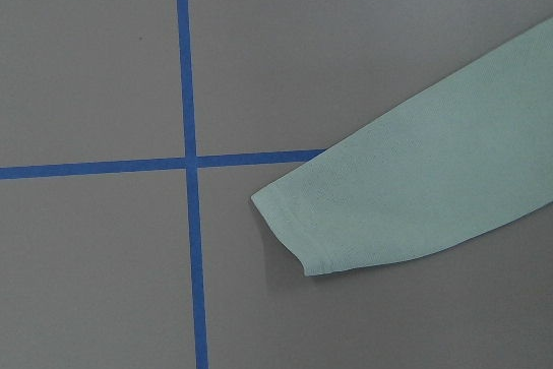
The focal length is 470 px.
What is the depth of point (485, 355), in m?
0.416
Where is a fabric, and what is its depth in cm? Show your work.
Pixel: (452, 165)
Edge pixels: (399, 104), (475, 235)
Apparent size = √((475 − 399)² + (235 − 104)²) = 151 px
Real size ≈ 13.6 cm
Depth = focal length × real size ÷ apparent size = 470 × 13.6 ÷ 151 = 42.3 cm
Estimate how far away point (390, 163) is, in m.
0.426
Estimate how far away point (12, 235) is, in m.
0.394
